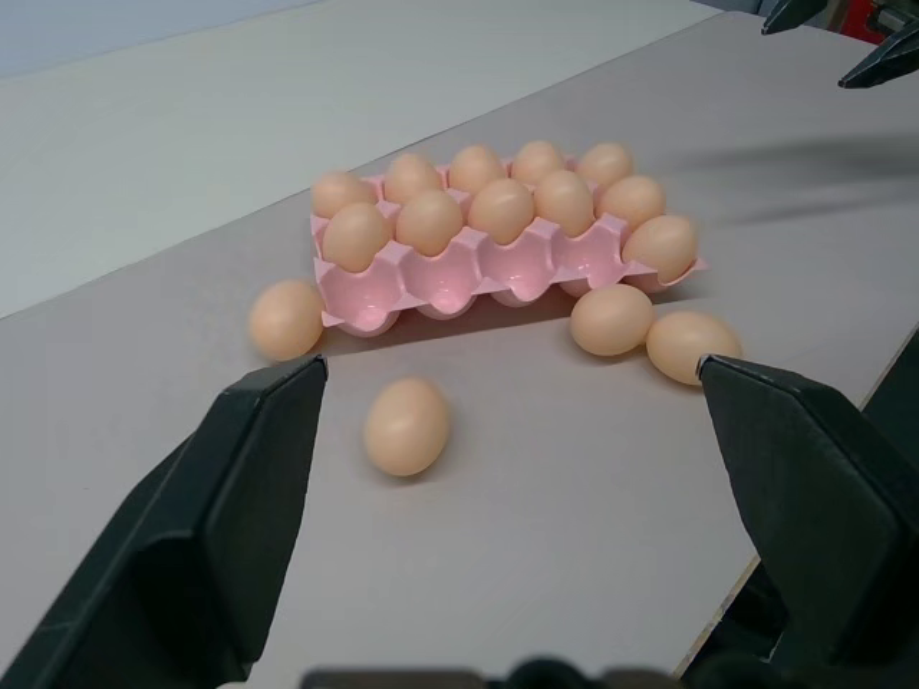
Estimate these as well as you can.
Please determine how far apart the egg carton near (x=438, y=286) and the corner egg near (x=563, y=197) are. Use cm.
Around 9.6 cm.
What's the grasp width for the corner egg near (x=563, y=197)? Use cm.
Around 4.1 cm.
What is the distance between the camera and the egg carton? Use cm.
Around 33.0 cm.
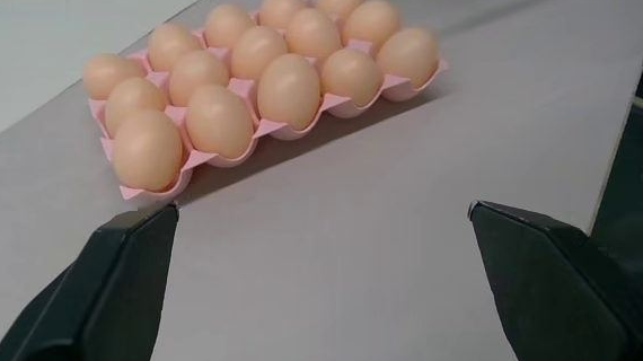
Please determine how far apart the corner egg near (x=220, y=128) and the egg carton near (x=396, y=88) are. Use cm.
Around 11.9 cm.
What is the distance between the camera and the egg carton? Use cm.
Around 28.8 cm.
